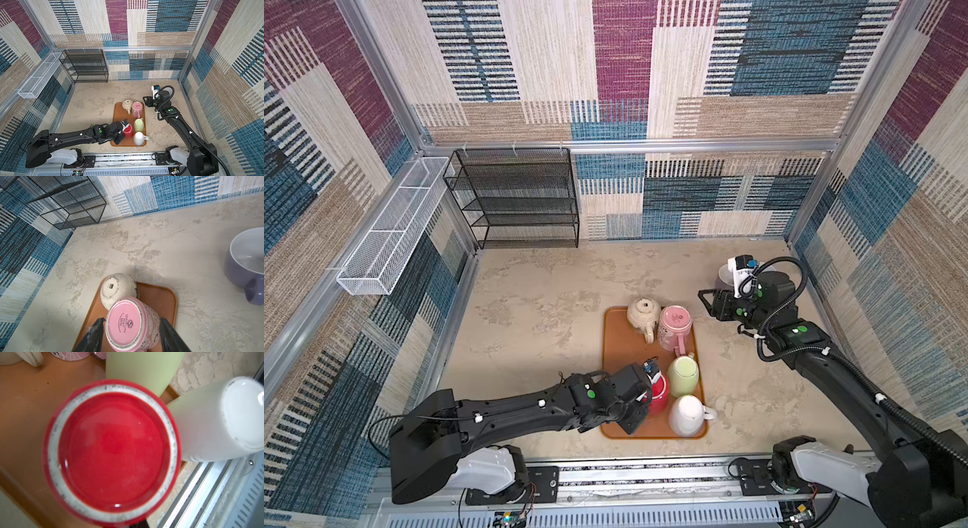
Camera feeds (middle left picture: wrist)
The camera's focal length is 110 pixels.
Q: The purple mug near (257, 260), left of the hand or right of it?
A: right
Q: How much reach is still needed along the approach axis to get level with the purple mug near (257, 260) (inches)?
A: 6.1
